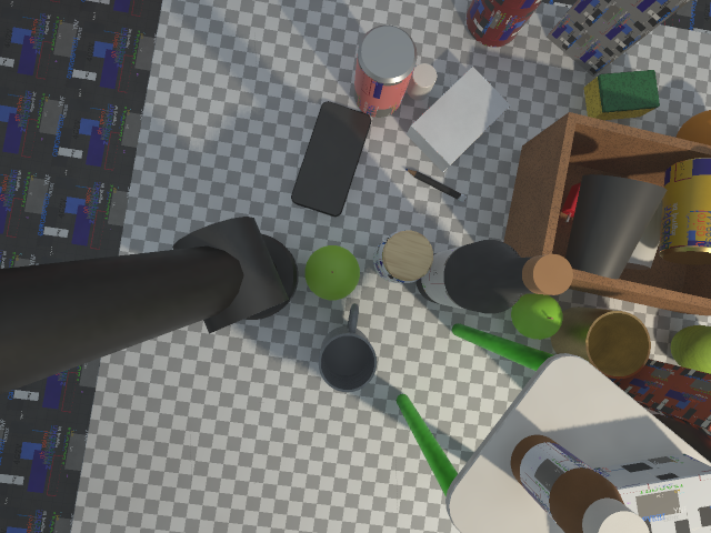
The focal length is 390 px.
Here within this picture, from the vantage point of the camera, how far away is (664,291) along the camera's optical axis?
0.479 m

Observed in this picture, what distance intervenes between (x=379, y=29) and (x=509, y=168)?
27.5 cm

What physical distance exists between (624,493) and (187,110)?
656 mm

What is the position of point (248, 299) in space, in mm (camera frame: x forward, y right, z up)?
(389, -106, -33)

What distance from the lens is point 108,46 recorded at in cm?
139.2

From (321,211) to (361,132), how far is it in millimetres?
131

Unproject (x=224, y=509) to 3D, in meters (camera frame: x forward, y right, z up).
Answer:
(0.556, -0.185, -0.344)

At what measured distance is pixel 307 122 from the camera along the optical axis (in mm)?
584

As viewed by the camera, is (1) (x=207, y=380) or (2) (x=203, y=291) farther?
(1) (x=207, y=380)

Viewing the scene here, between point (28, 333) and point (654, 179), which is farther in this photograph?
point (654, 179)

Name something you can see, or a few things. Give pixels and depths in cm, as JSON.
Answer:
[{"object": "cup", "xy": [610, 222], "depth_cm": 45.0}, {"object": "box", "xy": [457, 119], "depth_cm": 55.8}, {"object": "mug", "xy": [347, 356], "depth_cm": 57.0}, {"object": "cylinder", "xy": [421, 81], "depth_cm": 55.3}]

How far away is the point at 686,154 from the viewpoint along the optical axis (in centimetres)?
50.2

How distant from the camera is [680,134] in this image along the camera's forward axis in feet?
1.918

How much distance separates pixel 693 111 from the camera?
0.619 m

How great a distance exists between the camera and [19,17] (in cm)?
137.8

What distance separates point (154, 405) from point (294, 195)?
35.9 centimetres

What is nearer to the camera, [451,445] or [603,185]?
[603,185]

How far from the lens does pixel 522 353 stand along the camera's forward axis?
1.205 feet
